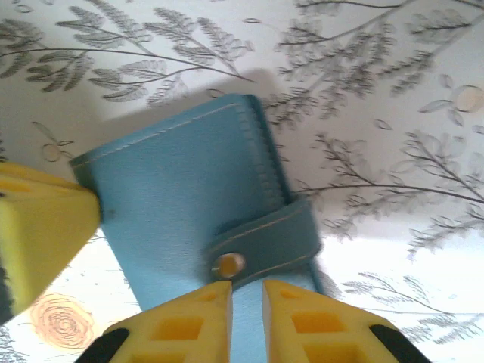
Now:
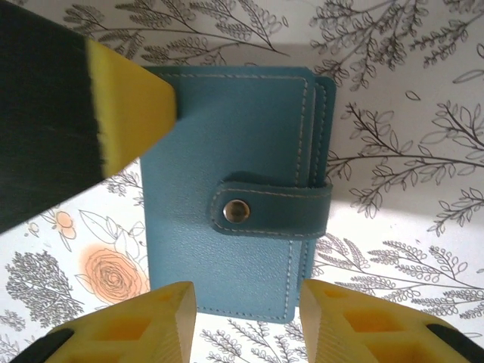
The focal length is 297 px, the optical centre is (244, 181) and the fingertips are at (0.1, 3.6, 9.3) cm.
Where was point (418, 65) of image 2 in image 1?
[387, 94]
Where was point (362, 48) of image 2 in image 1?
[330, 76]
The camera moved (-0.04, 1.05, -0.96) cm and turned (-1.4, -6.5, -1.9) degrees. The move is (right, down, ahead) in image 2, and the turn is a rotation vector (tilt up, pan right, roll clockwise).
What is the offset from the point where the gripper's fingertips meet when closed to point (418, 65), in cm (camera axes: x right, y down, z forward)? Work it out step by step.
Match in image 1: (387, 94)
Lens distortion: small
With the camera's turn undone = (387, 94) rotated by (1.4, 6.5, 1.9) degrees = (436, 86)
Parallax in y = 86 - 65 = 21 px
Pixels from centre = 86 - 181 = -95 px
Depth = (focal length · move down - pixels from centre · move ahead) / parallax = (297 · 1.05 - (-95) · (-0.96)) / 21 = (311.85 - 91.2) / 21 = 220.65 / 21 = 10.5 cm
Right of the camera ≈ 6.3 cm
Down from the camera ≈ -4.2 cm
From the fingertips = (right, down, depth) - fingertips = (6.3, -4.2, 10.5) - (0.1, 3.6, 9.3) = (6.2, -7.8, 1.2) cm
Between the fingers? no
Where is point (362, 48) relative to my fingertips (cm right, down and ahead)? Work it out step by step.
Match in image 1: (330, 76)
Lens distortion: small
With the camera's turn undone = (330, 76) rotated by (1.4, 6.5, 1.9) degrees = (373, 67)
Parallax in y = 67 - 48 = 19 px
Pixels from centre = 67 - 181 = -114 px
Depth = (focal length · move down - pixels from centre · move ahead) / parallax = (297 · 1.05 - (-114) · (-0.96)) / 19 = (311.85 - 109.44) / 19 = 202.41 / 19 = 10.7 cm
Right of the camera = (x - centre x) · depth / focal length = (362 - 244) · 10.7 / 297 = 4.3 cm
Down from the camera = (y - centre y) · depth / focal length = (48 - 181) · 10.7 / 297 = -4.8 cm
From the fingertips = (right, down, depth) - fingertips = (4.3, -4.8, 10.7) - (0.1, 3.6, 9.3) = (4.2, -8.4, 1.4) cm
Between the fingers? no
